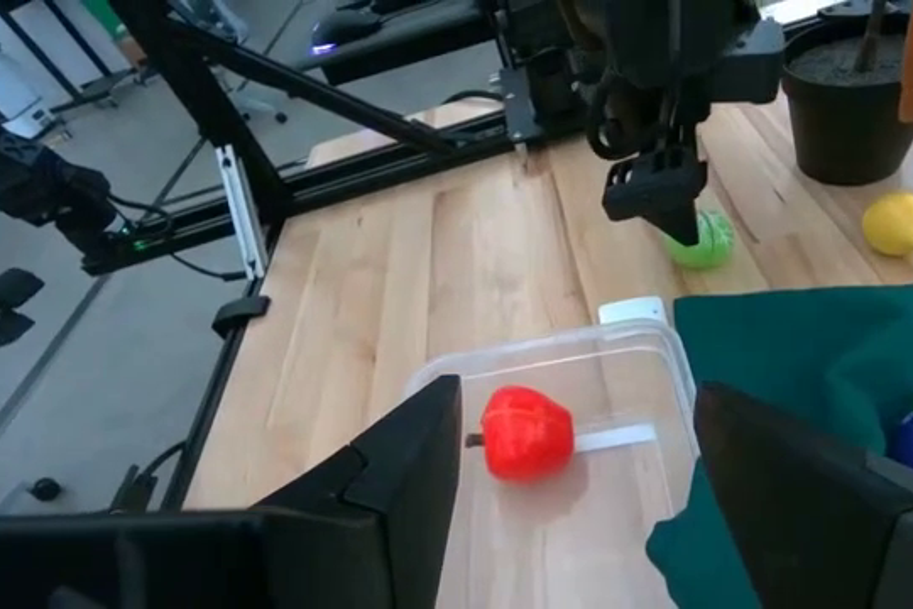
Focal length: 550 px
Question: If the lemon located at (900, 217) were shoved sideways into the red tomato located at (528, 428), which side of the lemon would take the hit, right or left, as the camera sees it?
Answer: left

Question: If the arm was aimed at the lemon but stopped at the red tomato located at (528, 428), on which side of its target did it miss, left or right?
Answer: left

Question: Does a leftward nudge carry the teal cloth located at (836, 352) toward the centre or away from the centre of the image?
Answer: toward the centre

